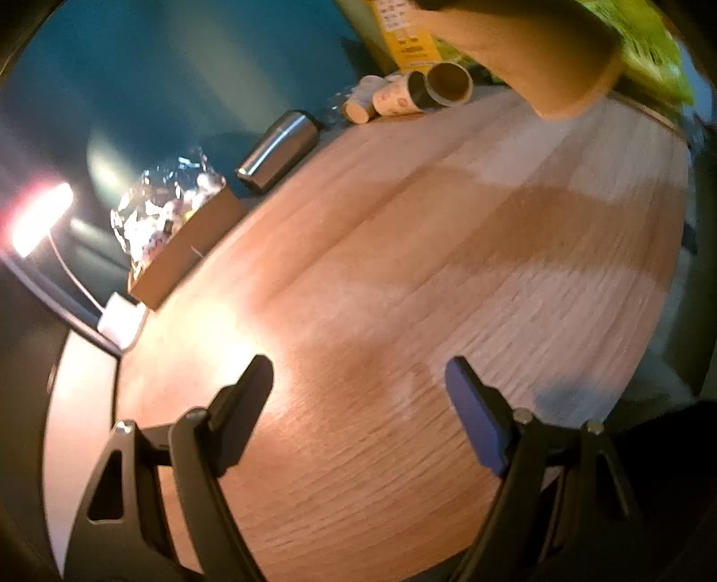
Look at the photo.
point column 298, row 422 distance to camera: 0.17 metres
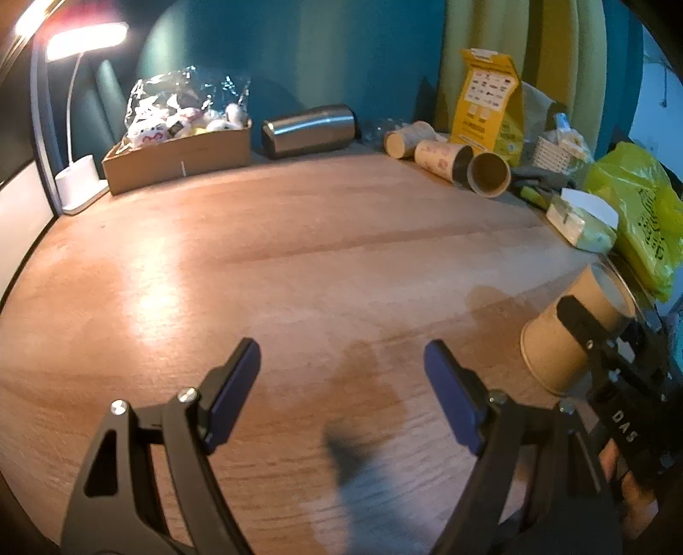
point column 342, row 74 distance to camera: 0.40 metres
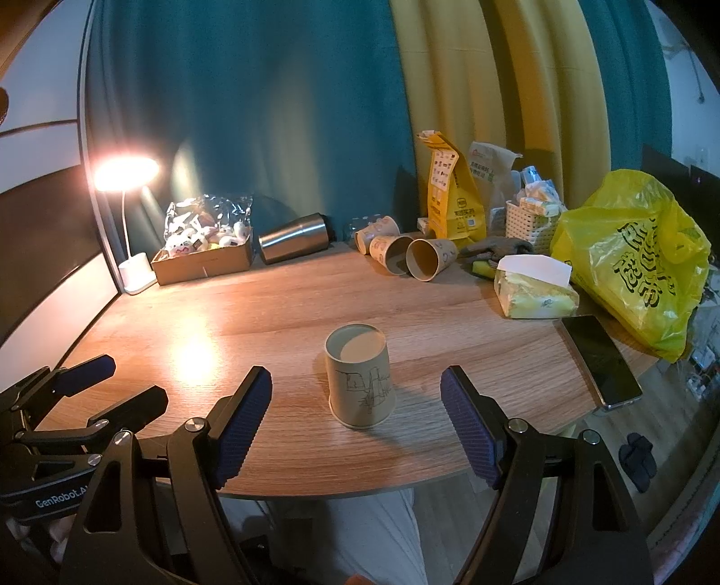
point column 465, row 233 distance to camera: 0.52 metres
